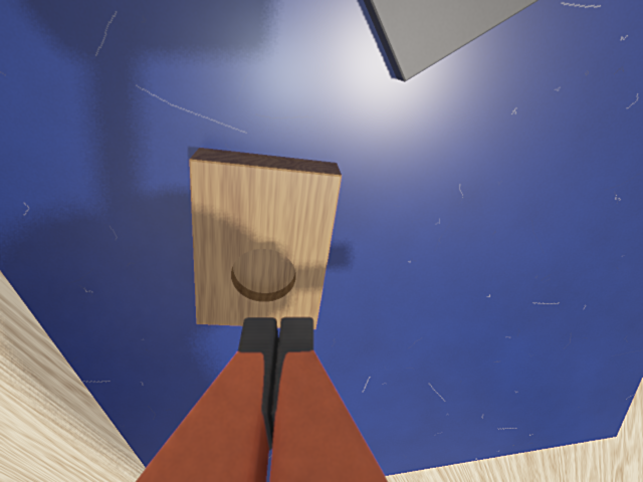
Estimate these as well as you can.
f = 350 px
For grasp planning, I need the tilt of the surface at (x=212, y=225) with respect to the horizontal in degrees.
0 deg
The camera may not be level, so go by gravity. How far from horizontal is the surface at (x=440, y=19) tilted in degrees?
0 deg
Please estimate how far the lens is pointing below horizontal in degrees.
60 deg
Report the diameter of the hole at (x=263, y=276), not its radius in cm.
2.5 cm
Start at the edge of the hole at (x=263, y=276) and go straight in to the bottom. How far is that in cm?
0.6 cm
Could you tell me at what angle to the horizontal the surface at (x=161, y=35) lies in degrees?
0 deg
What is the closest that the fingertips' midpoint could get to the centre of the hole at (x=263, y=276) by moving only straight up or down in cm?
1.0 cm
